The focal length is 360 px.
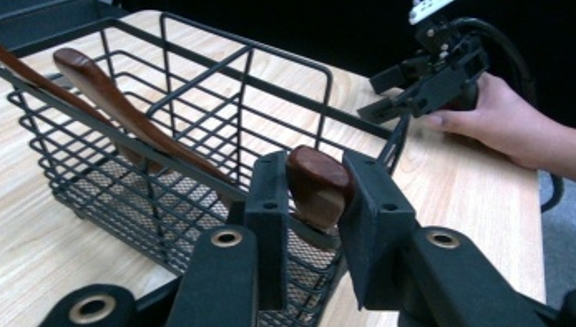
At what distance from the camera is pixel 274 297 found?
8.4cm

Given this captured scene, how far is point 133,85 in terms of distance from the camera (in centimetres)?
41.9

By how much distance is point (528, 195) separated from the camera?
0.35m

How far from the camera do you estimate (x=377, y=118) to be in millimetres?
393

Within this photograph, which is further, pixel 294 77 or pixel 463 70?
pixel 294 77

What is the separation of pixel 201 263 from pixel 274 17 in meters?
1.26

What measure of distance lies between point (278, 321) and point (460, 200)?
0.21m

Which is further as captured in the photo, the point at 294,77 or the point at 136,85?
the point at 294,77

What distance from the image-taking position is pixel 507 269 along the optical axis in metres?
0.28

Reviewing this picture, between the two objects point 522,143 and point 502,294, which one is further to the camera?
point 522,143

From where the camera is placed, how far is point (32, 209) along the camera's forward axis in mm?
270

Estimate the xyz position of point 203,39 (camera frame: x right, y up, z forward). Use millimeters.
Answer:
(-127, 185, 538)

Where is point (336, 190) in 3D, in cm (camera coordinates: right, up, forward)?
(1.2, -0.7, 9.3)

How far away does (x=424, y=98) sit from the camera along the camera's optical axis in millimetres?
358

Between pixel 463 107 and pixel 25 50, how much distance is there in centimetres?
37.7

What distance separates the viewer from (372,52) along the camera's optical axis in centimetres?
110.6

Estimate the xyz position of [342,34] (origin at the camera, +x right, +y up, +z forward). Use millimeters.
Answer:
(167, 397, 1117)

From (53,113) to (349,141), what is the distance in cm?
30.8

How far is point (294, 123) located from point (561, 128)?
10.52 inches

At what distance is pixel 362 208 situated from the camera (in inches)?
3.37

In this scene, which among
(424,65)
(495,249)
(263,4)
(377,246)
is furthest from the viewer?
(263,4)

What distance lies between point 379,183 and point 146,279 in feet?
0.67

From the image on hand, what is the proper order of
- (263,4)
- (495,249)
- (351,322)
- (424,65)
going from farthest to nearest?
(263,4)
(424,65)
(495,249)
(351,322)
